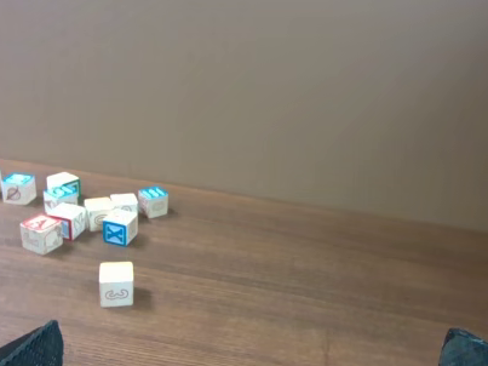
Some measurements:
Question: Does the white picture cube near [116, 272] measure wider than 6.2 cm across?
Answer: no

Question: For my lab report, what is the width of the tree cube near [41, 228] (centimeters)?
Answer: 3.9 cm

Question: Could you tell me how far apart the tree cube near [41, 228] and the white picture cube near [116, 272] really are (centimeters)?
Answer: 11.9 cm

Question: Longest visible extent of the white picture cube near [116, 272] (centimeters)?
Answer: 4.0 cm

